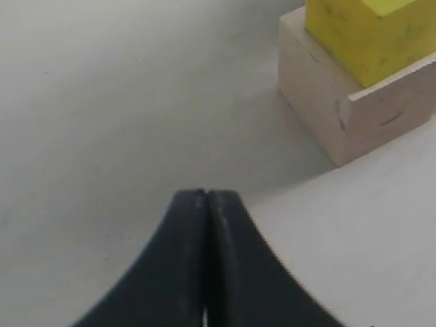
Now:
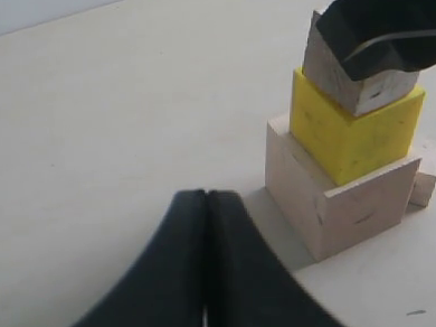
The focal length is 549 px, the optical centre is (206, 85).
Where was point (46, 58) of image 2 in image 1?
out of view
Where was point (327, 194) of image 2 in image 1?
[351, 97]
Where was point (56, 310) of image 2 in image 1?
[61, 229]
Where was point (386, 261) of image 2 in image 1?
[413, 163]
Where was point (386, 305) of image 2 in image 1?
[413, 210]
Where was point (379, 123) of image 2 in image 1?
[414, 13]
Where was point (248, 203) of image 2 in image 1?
[261, 107]
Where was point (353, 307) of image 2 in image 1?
[378, 213]
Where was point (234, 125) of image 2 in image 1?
[242, 23]
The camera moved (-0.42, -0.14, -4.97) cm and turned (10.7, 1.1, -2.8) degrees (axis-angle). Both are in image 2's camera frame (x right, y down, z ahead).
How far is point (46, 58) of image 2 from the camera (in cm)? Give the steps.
Same point in image 1: out of view, so can't triangulate
Depth by eye ≈ 61.7 cm
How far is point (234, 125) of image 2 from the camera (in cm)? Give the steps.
Same point in image 1: (242, 23)
Lens distortion: small
With the camera's turn undone = (242, 23) rotated by (-10.7, -1.1, 2.8) degrees = (232, 127)
Shift in x = 232 - 234 = -2 px, too small to triangulate
Depth by eye ≈ 52.5 cm
